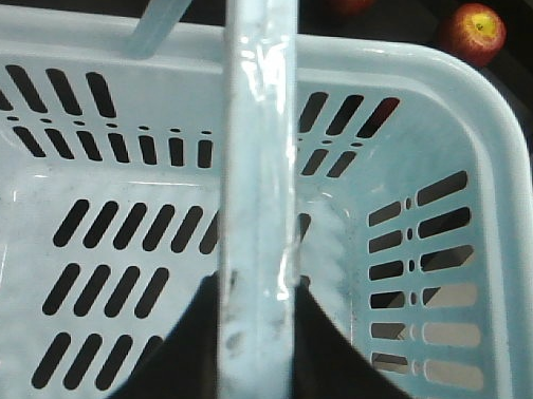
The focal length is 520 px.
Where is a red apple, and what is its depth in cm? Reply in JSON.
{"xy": [471, 35], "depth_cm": 60.7}
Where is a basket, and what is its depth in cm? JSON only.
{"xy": [74, 162], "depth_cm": 32.5}
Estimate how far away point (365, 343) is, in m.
0.31
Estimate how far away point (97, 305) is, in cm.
31.5
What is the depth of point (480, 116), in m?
0.22
